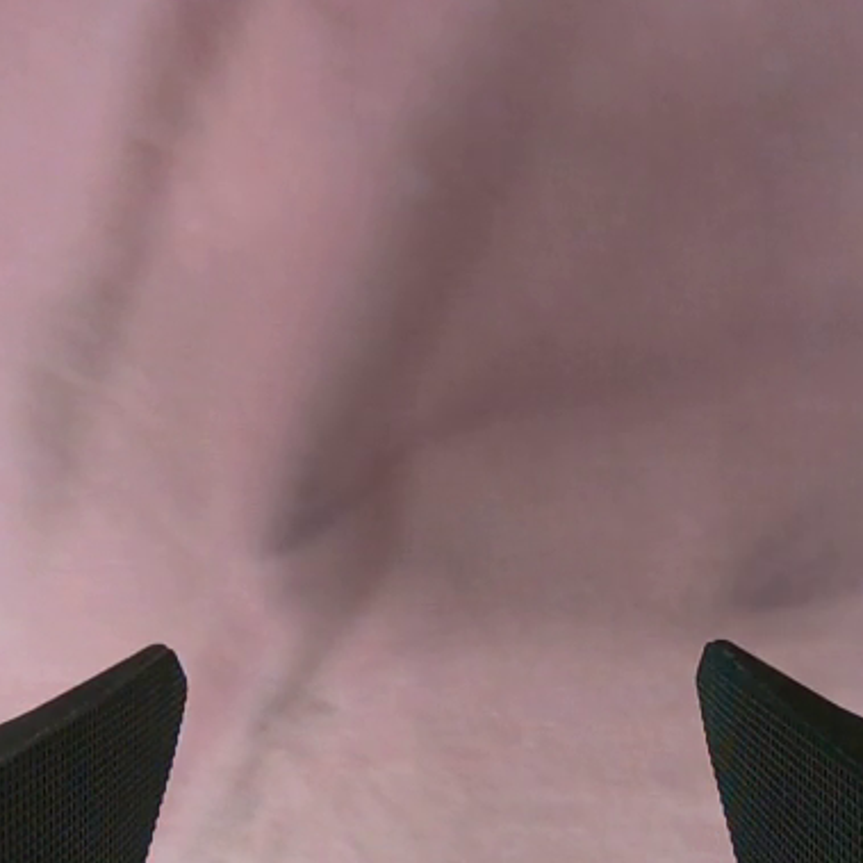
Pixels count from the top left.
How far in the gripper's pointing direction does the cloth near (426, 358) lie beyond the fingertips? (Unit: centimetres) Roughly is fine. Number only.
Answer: 4
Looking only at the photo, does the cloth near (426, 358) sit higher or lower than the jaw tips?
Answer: higher
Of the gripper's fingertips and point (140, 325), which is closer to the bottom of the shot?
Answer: the gripper's fingertips
